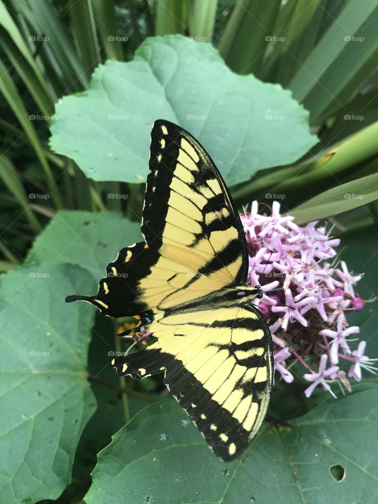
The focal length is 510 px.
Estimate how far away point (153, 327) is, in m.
0.151
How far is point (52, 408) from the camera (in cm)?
15.2
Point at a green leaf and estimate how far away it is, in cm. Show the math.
Pixel: (181, 104)
Opposite edges: (56, 112), (306, 116)
Size in the image = sqrt((306 - 56)**2 + (116 - 112)**2) = 250 px
Actual size ~ 8.4 cm
Depth = focal length * actual size / size in the image = 510 * 8.4 / 250 = 17.1 cm
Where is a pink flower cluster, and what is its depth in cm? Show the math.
Pixel: (304, 298)
Opposite edges: (255, 201), (349, 390)
Size in the image = sqrt((349 - 255)**2 + (390 - 201)**2) = 211 px
Actual size ~ 6.1 cm
Depth = focal length * actual size / size in the image = 510 * 6.1 / 211 = 14.7 cm
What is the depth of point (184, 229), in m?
0.148
